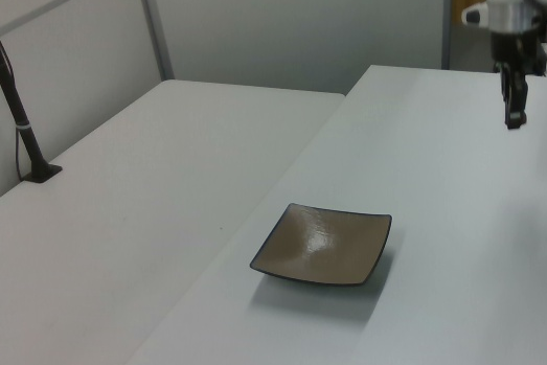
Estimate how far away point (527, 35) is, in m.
1.041
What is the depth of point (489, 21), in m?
1.049
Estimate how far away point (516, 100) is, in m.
1.082
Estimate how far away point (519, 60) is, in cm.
106.0
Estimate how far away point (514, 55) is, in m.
1.058
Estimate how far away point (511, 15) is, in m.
1.016
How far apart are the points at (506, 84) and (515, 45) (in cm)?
7.3
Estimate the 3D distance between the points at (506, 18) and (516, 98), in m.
0.133
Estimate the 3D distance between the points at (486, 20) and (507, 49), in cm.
5.9
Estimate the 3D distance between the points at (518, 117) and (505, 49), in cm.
12.8
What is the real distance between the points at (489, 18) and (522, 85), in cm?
12.2
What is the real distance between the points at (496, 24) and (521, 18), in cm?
4.1
